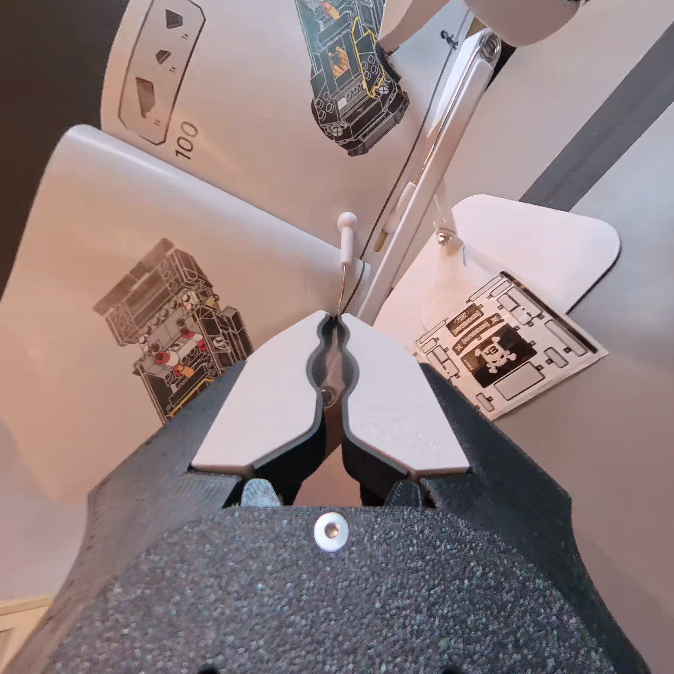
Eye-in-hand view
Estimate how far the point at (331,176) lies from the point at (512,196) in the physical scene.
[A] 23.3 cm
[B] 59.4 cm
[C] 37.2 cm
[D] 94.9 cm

A

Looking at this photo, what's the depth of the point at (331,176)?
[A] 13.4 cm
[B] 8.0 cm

A

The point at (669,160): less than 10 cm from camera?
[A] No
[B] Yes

A

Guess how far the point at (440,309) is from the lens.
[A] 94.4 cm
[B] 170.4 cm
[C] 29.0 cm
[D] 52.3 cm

C

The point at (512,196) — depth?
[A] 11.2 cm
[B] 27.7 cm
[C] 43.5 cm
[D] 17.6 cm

B

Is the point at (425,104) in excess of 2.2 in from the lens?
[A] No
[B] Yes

B

